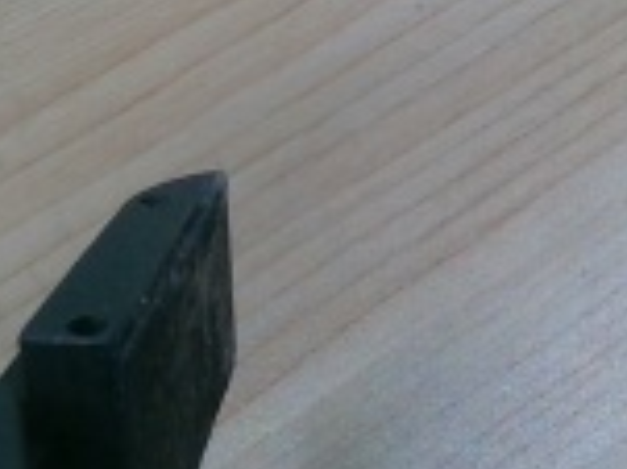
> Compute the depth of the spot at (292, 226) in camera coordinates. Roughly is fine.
around 16 centimeters
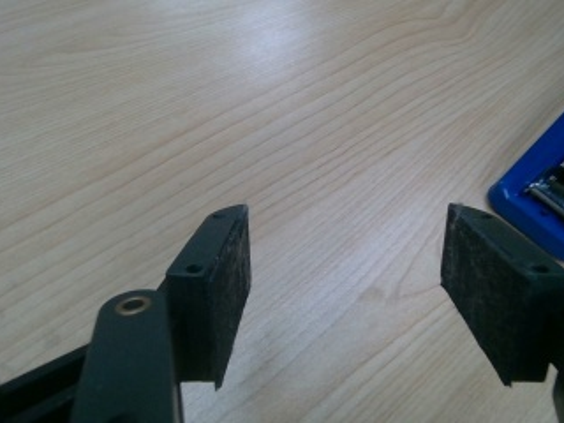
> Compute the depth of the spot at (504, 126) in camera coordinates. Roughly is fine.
around 21 centimeters
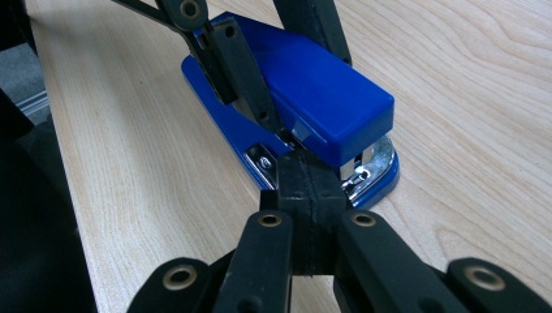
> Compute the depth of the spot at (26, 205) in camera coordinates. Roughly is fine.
around 18 centimeters
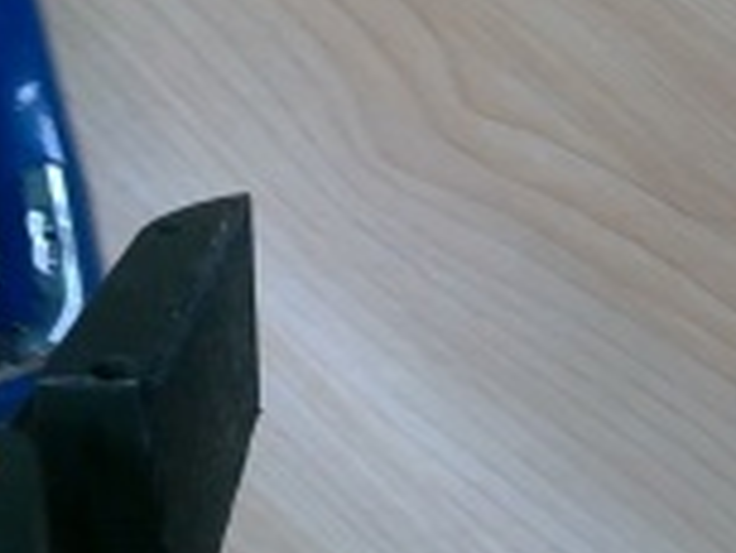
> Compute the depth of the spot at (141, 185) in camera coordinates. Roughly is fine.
around 24 centimeters
